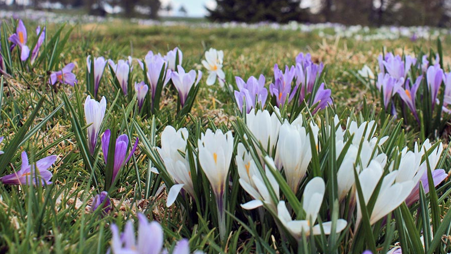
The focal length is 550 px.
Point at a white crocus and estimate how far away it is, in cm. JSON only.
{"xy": [175, 160], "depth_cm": 35.2}
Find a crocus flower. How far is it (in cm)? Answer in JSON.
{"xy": [310, 212], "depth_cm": 30.2}
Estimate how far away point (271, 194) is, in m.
0.32
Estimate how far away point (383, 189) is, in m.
0.31
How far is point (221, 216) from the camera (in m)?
0.34
